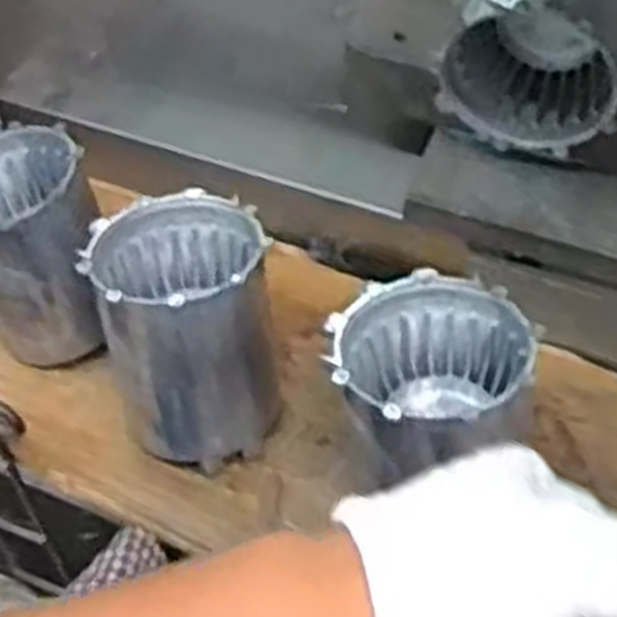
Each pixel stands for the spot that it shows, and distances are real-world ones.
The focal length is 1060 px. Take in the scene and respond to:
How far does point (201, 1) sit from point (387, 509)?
470mm

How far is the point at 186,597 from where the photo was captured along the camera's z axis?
384 millimetres

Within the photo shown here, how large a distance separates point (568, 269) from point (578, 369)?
6.8cm

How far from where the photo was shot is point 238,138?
0.703m

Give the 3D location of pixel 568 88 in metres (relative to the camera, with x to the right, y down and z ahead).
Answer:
(0.144, -0.122, 0.585)

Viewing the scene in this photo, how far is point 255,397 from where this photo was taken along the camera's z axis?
0.580m

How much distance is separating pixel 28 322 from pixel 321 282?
7.42 inches

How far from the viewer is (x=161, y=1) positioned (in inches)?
29.27

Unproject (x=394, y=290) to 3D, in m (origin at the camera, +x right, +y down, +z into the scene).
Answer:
(0.043, -0.010, 0.542)

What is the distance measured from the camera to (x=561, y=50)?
1.917 feet

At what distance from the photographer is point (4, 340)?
0.658 metres

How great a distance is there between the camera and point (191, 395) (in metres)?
0.551

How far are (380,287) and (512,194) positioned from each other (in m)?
0.102

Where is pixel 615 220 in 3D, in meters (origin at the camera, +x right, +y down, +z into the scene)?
(0.164, -0.048, 0.575)

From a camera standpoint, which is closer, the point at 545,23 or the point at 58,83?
the point at 545,23

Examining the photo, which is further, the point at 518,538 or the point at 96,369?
the point at 96,369

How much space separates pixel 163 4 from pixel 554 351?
0.365 m

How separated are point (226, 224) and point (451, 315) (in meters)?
0.133

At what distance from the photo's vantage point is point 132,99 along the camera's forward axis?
70.9 centimetres

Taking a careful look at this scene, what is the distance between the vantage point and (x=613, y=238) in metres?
0.571

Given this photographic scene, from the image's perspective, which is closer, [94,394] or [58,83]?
[94,394]

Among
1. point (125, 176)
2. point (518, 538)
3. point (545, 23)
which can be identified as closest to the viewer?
point (518, 538)

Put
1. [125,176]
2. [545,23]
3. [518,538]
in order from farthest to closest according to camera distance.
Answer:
[125,176], [545,23], [518,538]
